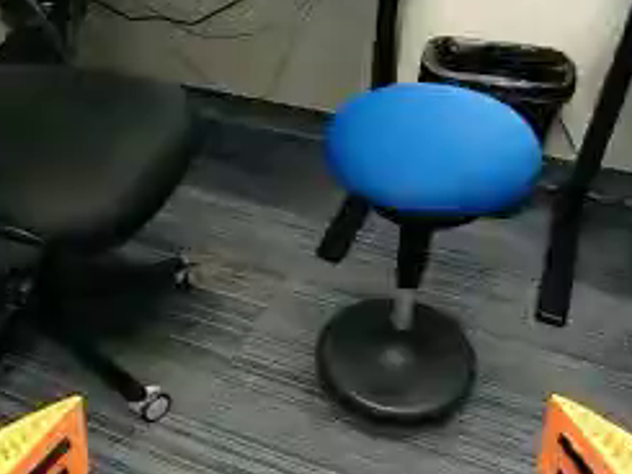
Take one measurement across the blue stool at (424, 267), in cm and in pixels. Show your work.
Actual span ≈ 59.3 cm
Edges: (411, 424), (440, 85)
Span in pixels = sqrt((440 - 411)^2 + (424 - 85)^2) = 340 px
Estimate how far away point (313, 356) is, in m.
1.317
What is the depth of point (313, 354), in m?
1.323
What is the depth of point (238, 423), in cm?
118.6
